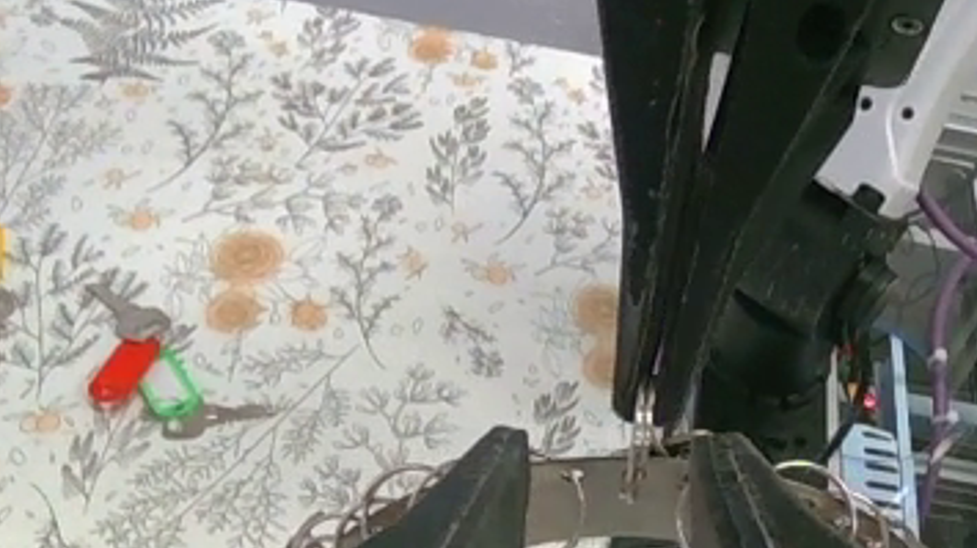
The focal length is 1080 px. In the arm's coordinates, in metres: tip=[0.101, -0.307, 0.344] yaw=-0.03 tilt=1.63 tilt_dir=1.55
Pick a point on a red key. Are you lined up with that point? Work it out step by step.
Red key: at (116, 381)
Spot straight below the gripper: below the image
Offset right in the image ≈ -0.203 m
Offset up in the image ≈ 0.249 m
Image right, in the arm's axes = (cos(yaw), sin(yaw)) = (cos(-0.03), sin(-0.03)) = (1.000, -0.030)
Image up, in the arm's axes = (-sin(yaw), cos(yaw)) = (0.030, 1.000)
Move = offset right × image right + offset up × image up = -0.203 × (1.000, -0.030) + 0.249 × (0.030, 1.000) = (-0.196, 0.255) m
Goal = tip + move = (0.101, -0.307) + (-0.196, 0.255) = (-0.095, -0.052) m
Length of the move = √((-0.196)² + 0.255²) = 0.322 m
Lined up (within 0.02 m)? 0.322 ≥ 0.02, so no
